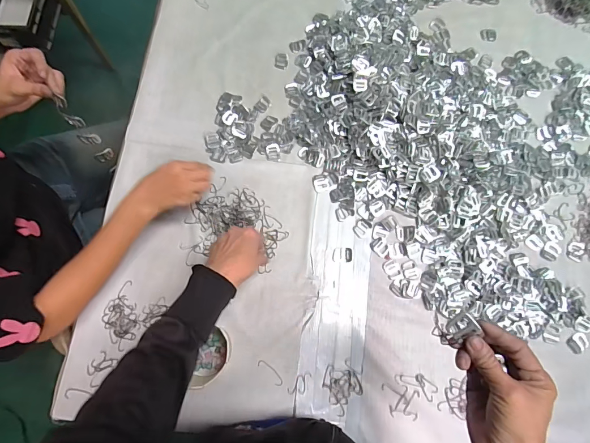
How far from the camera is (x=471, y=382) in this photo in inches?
13.20

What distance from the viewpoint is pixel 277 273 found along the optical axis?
60.3cm

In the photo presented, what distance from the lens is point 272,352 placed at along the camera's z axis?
56.8cm

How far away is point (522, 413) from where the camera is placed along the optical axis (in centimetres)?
29.0

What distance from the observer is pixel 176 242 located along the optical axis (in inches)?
24.26

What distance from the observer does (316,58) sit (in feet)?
2.388

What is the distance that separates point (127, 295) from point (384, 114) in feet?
1.820

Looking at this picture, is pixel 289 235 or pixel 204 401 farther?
pixel 289 235

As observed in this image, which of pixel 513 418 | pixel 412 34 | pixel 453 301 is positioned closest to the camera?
pixel 513 418

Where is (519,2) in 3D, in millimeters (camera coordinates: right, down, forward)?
(524, -511, 813)

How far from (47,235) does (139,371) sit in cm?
40.0

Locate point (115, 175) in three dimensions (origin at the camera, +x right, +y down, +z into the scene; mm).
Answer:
(-336, -86, 654)

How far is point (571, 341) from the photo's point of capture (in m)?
0.585

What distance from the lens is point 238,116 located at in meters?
0.686

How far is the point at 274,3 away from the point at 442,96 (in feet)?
1.444

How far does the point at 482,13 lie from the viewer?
2.634 feet

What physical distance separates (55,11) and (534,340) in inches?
74.49

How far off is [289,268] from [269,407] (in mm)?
219

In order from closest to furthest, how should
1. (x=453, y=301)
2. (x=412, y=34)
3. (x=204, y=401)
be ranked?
(x=204, y=401)
(x=453, y=301)
(x=412, y=34)

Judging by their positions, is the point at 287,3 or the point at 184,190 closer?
the point at 184,190

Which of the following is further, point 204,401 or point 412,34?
point 412,34

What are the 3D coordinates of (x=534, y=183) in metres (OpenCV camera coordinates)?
(0.455, -0.073, 0.662)

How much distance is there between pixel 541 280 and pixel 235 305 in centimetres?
52.2
